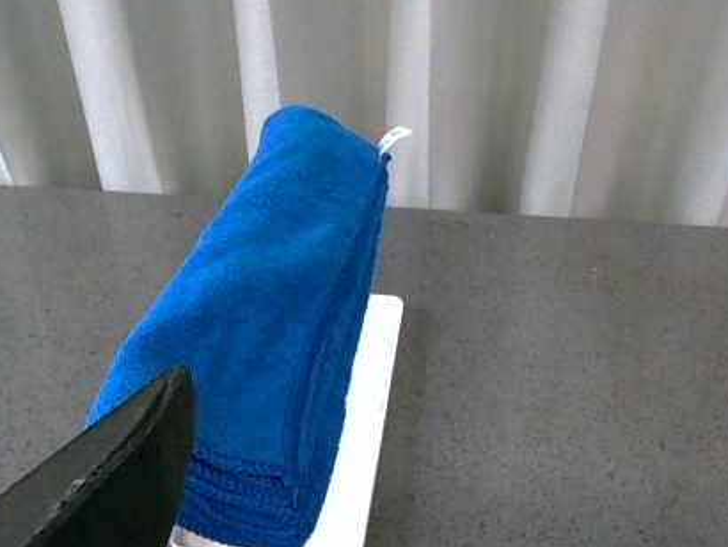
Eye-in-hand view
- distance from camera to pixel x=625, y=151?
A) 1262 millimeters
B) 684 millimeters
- B
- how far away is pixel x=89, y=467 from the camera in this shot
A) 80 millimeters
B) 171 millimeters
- A
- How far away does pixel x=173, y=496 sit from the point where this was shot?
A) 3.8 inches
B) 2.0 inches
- A
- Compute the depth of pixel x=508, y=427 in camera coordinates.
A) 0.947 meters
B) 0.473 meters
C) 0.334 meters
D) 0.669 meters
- B
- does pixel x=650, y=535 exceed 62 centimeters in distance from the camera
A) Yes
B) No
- B
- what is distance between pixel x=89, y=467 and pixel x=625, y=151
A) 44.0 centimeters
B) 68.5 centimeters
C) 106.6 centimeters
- B
